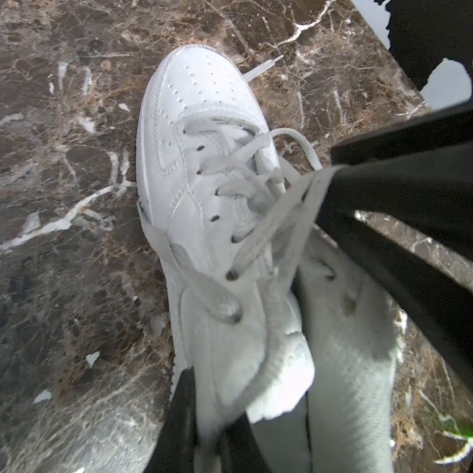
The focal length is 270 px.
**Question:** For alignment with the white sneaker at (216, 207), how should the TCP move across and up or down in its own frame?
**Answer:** right by 0.6 centimeters and up by 4.7 centimeters

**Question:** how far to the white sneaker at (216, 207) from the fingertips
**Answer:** 6.0 centimeters

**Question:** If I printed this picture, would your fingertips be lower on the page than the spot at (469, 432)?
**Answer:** no

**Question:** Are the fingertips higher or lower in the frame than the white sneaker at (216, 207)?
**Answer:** lower

